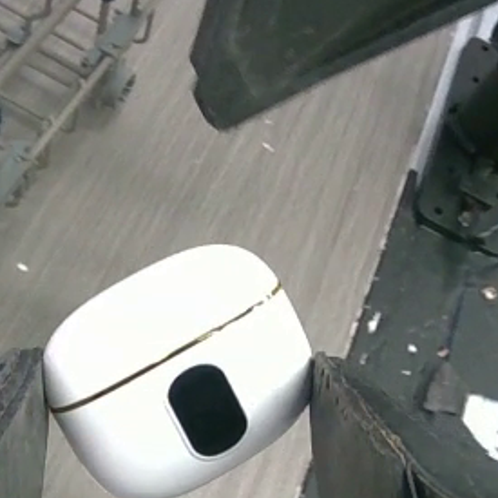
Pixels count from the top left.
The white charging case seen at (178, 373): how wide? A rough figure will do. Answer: The breadth of the white charging case seen at (178, 373) is about 51 millimeters.
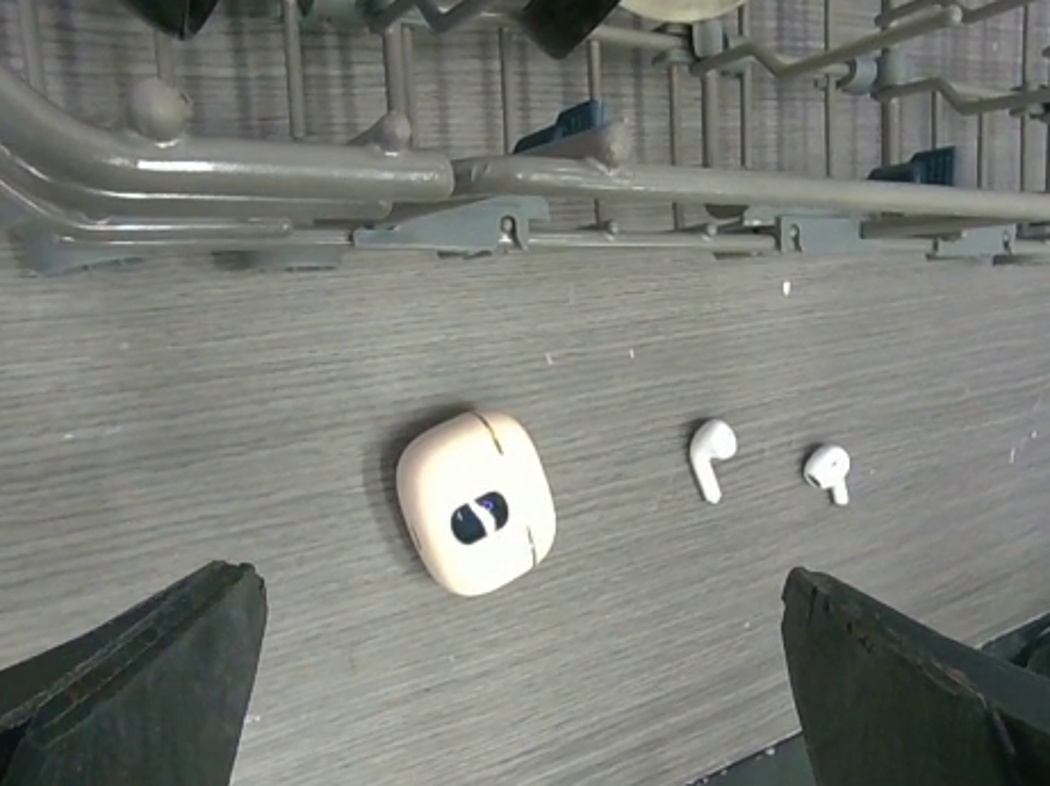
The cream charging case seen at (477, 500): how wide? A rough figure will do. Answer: The breadth of the cream charging case seen at (477, 500) is about 44 millimeters.
